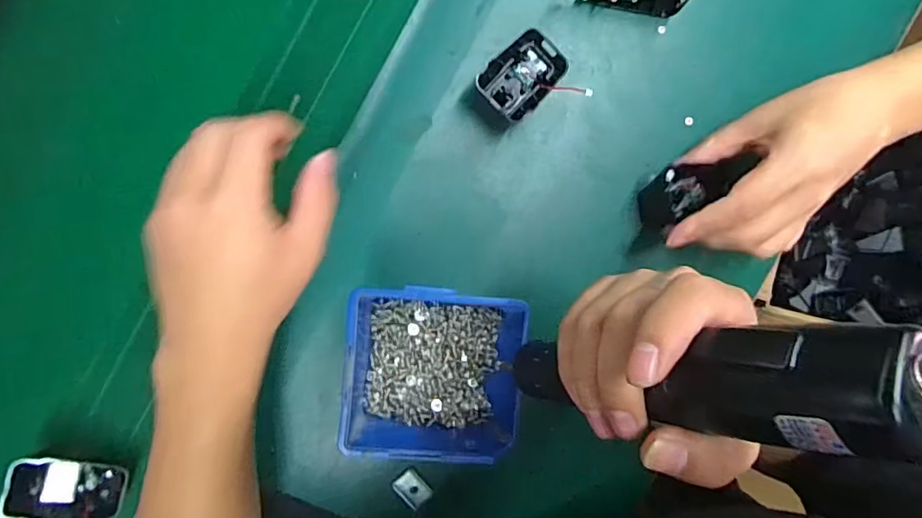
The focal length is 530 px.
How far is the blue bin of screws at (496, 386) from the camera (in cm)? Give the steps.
Edge pixels: (343, 391), (519, 392)
Real span ≈ 12.7 cm
Span in pixels = sqrt((519 - 343)^2 + (392 - 391)^2) = 176 px
Depth = focal length * real span / span in pixels = 530 * 12.7 / 176 = 38.2 cm
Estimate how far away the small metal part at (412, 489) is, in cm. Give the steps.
Edge pixels: (399, 475), (424, 503)
Real span ≈ 2.9 cm
Span in pixels = sqrt((424 - 399)^2 + (503 - 475)^2) = 38 px
Depth = focal length * real span / span in pixels = 530 * 2.9 / 38 = 40.4 cm
